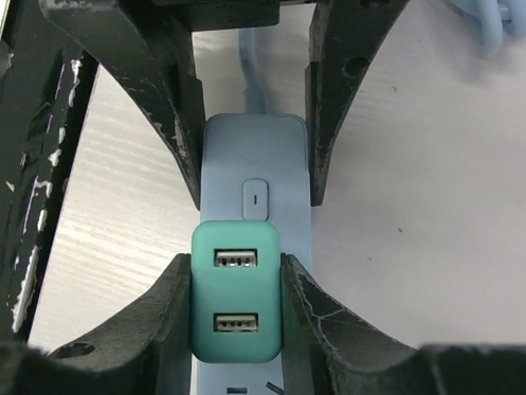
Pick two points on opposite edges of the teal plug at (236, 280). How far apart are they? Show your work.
Physical span ≈ 3.9 cm
Edge pixels: (236, 221), (236, 362)
Span in pixels = 362 - 221 = 141 px
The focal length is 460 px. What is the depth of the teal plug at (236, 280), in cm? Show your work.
Depth = focal length · physical span / span in pixels = 460 · 3.9 / 141 = 12.7 cm
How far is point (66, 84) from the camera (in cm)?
24.1
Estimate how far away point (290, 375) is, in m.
0.106
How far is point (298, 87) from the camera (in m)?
0.232
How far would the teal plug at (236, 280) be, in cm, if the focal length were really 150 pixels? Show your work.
Depth = focal length · physical span / span in pixels = 150 · 3.9 / 141 = 4.1 cm
